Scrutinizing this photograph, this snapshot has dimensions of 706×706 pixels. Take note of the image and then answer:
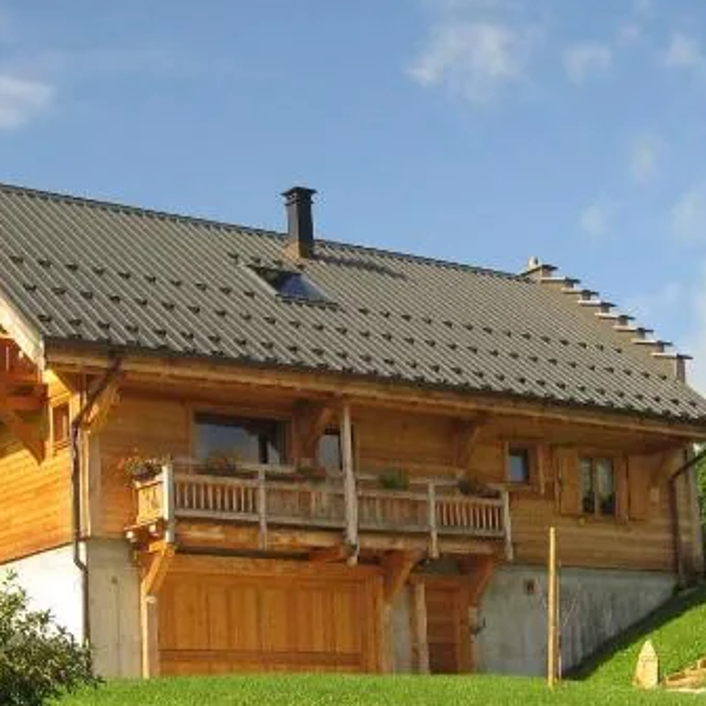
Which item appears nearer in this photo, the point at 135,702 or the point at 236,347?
the point at 135,702

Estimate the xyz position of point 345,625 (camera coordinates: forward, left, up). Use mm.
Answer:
(31276, 123, -4599)

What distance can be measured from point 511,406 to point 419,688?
37.5 feet

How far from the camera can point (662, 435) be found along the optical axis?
36.4 meters

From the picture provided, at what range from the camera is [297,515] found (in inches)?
1155

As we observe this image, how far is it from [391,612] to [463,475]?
272 centimetres

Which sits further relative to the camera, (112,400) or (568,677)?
(568,677)

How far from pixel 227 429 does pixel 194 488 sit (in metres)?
2.78

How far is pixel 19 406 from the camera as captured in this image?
3061 centimetres

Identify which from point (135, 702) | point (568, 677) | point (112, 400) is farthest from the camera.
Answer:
point (568, 677)

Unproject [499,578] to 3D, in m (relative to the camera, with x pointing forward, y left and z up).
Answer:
(33.48, -2.64, -4.08)

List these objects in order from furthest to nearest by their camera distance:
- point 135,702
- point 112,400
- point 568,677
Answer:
1. point 568,677
2. point 112,400
3. point 135,702

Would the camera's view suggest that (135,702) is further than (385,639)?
No

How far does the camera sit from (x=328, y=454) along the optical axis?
31.9 meters

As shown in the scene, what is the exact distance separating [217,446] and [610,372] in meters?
9.54

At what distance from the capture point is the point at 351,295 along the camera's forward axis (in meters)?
35.5

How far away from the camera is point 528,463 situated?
115ft

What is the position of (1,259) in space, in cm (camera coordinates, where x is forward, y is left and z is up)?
(2986, 565, 150)

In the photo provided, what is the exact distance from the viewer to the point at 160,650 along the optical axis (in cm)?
2890

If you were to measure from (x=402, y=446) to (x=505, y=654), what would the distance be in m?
4.23

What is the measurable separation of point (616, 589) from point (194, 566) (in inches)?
386

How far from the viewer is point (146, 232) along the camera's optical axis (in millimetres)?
34972

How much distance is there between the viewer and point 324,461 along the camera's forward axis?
31.8 metres
